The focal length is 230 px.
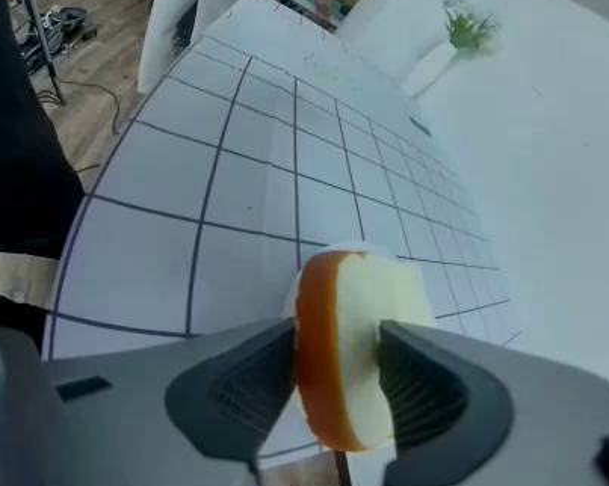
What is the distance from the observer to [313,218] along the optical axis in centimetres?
19.3

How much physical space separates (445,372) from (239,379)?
0.225 feet

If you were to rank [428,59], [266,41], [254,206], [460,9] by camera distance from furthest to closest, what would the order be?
[428,59], [460,9], [266,41], [254,206]

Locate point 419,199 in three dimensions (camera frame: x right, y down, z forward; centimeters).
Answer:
(17.1, -6.1, 30.7)

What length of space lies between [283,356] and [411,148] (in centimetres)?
41.9

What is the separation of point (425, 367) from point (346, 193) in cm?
18.2

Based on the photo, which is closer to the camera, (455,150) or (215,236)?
(215,236)

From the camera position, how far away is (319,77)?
31.0 centimetres

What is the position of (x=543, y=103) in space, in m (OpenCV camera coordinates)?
(0.517, -0.288, 0.271)

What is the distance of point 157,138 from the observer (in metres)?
0.15

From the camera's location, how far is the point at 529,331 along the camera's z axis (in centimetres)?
30.7

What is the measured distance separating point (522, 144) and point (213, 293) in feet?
2.00

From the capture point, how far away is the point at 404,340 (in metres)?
0.09

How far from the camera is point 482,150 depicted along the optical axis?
41.9cm

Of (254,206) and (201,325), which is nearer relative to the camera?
(201,325)

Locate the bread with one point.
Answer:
(348,347)

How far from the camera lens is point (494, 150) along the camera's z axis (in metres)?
0.39

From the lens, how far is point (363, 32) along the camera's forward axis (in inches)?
23.92
